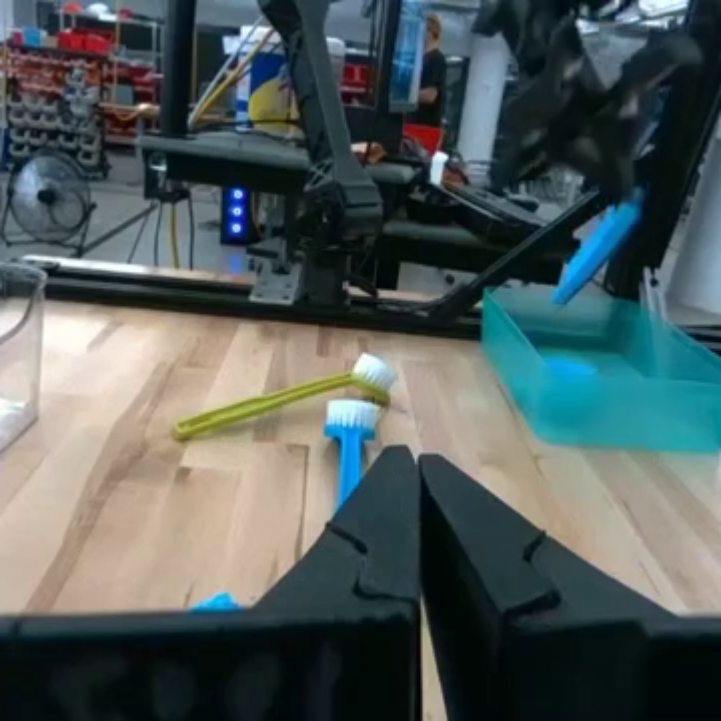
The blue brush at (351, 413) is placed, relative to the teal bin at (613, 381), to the left in this shot.
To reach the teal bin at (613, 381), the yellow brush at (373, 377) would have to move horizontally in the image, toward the right.
